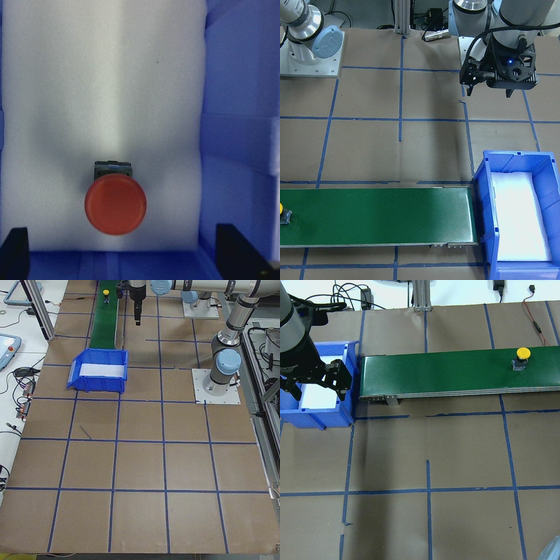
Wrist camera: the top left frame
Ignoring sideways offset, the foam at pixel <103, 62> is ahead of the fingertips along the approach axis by 112 mm.
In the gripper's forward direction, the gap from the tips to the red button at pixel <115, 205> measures 27 mm.
